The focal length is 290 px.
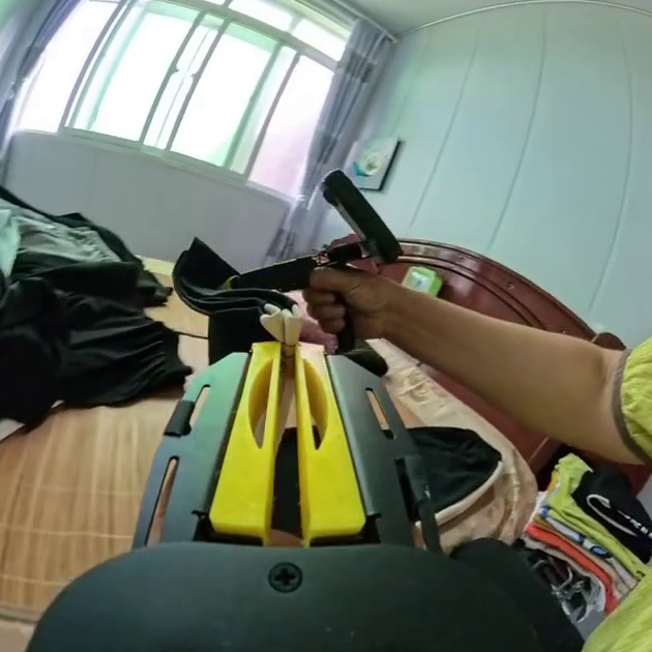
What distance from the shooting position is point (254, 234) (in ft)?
11.02

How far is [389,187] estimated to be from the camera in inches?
111.40

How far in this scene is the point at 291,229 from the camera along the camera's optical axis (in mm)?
3531

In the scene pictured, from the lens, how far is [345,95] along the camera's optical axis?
315.5 centimetres

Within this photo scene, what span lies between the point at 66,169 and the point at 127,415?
3.22 meters

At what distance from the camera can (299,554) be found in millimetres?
46

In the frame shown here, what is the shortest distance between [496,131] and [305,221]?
7.885 feet

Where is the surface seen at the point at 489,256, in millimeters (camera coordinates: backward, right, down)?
(-1900, 1168, -506)

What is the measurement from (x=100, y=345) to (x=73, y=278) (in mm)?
220

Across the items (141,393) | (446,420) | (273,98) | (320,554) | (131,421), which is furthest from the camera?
(273,98)

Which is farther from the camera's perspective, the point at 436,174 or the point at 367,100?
the point at 367,100

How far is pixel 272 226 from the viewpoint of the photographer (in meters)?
3.44

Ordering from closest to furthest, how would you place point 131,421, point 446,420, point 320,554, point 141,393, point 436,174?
point 320,554 → point 131,421 → point 141,393 → point 446,420 → point 436,174

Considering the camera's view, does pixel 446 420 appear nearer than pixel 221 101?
Yes

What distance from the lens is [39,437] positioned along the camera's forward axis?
0.38 m

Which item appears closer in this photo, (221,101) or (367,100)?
(221,101)

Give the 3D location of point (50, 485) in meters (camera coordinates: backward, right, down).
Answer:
(-0.315, -0.487, 0.281)

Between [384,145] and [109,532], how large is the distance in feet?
12.15

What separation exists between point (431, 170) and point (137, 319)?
8.732 ft

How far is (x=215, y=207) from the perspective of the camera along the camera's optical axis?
303.2 cm

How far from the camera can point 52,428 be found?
42.3 centimetres

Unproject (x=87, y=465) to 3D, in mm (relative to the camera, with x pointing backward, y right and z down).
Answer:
(-404, -464, 269)

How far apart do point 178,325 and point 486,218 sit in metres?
2.15
